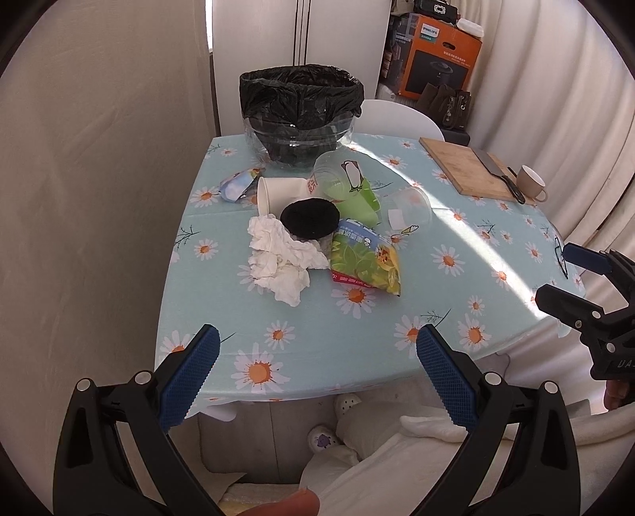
pixel [318, 71] to the black liner at [301, 107] depth separation - 11.4 cm
d_depth(pixel [177, 147], pixel [244, 398]) - 48.8 cm
pixel [125, 289] z distance from camera - 44.2 cm
estimated depth of pixel [473, 205] - 47.9 cm
lens-to-pixel [436, 176] distance - 53.0 cm
camera-to-pixel [137, 310] distance - 48.8 cm
